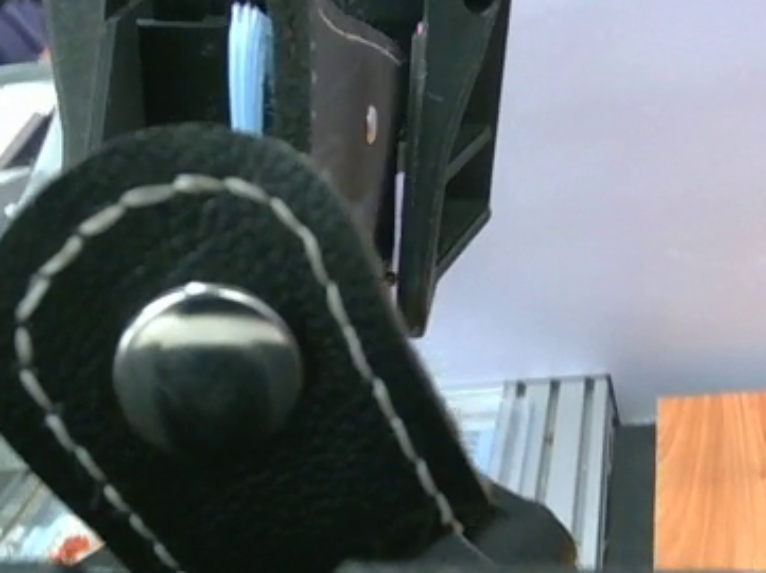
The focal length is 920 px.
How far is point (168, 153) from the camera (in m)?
0.06
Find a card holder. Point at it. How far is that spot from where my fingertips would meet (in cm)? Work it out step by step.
Where the fingertips would meet: pixel (316, 412), depth ≈ 14.9 cm
Card holder: pixel (310, 467), depth ≈ 6.6 cm
Forward = object depth − fingertip depth = 6.6 − 14.9 = -8.3 cm
Right of the fingertips ≈ 0.3 cm
Down from the fingertips ≈ -0.7 cm
Total distance = √(forward² + right² + down²) = √((-8.3)² + 0.3² + (-0.7)²) = 8.3 cm
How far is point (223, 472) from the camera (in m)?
0.07
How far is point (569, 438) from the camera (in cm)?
73.2
